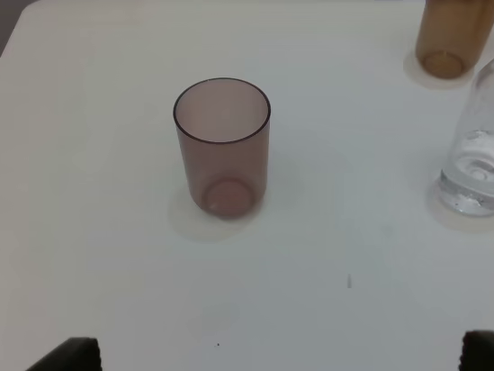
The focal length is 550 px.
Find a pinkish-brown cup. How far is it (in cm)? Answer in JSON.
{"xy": [222, 149], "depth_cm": 39.3}
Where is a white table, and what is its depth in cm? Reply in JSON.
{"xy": [79, 224], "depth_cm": 46.2}
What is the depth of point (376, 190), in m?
0.483
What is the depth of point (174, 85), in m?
0.578
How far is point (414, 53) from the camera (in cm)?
60.8
